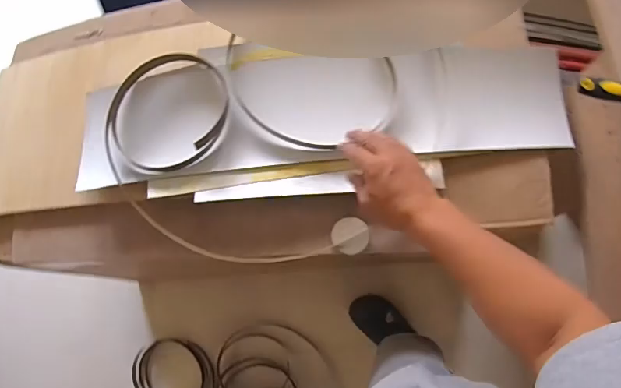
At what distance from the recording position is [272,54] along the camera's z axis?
0.742 metres

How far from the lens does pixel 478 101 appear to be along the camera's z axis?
697mm

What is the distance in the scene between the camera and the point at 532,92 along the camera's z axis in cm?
70.4

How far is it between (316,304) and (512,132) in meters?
0.793

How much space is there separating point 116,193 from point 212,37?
29.0 centimetres

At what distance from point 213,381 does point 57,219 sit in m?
0.756

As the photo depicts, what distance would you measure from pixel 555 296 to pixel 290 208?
414 millimetres

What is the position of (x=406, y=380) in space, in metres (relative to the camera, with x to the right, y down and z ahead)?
(0.112, 0.220, 0.530)

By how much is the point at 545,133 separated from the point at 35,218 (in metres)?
0.845

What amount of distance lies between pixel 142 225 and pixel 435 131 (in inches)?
19.04

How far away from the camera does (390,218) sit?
51.5 centimetres

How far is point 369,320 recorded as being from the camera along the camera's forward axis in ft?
4.132

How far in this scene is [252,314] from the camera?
1308 mm

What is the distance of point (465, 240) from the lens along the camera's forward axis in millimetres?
449

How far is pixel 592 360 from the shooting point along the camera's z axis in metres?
0.269

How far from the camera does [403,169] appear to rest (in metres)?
0.525

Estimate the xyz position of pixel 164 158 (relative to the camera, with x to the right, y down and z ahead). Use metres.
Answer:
(-0.214, -0.055, 0.683)

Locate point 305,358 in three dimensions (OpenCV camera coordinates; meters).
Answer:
(-0.019, 0.449, 1.266)
